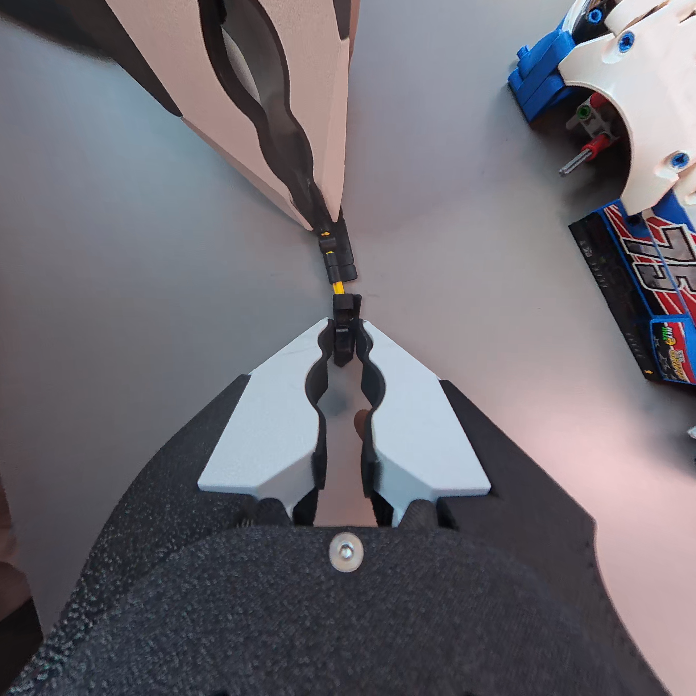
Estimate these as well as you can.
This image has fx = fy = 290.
What is the Euclidean distance between the spot at (98, 109) and the spot at (35, 392)?
A: 9.5 centimetres B: 14.6 centimetres
B: 14.6 centimetres
How far is the spot at (335, 661) from me, looking through this camera?
A: 7.6 centimetres B: 5.4 centimetres C: 2.8 centimetres D: 3.9 centimetres
D: 3.9 centimetres
Between the spot at (139, 20) and the yellow axle at (338, 288), what's the distance?
A: 21.4 centimetres B: 10.7 centimetres
B: 10.7 centimetres
Camera-to-spot at (650, 174) range?
A: 8.2 centimetres B: 5.6 centimetres C: 11.8 centimetres D: 17.0 centimetres
C: 11.8 centimetres
what depth is the assembly at (337, 260) at
A: 15.0 centimetres B: 8.1 centimetres
A: 15.0 centimetres
Say how far the small black connector at (344, 312) is from the assembly at (337, 260).
A: 1.3 centimetres B: 5.8 centimetres C: 12.3 centimetres D: 2.7 centimetres
D: 2.7 centimetres
What depth does the camera see the small black connector at (344, 312) at?
A: 27.5 centimetres B: 15.1 centimetres
B: 15.1 centimetres
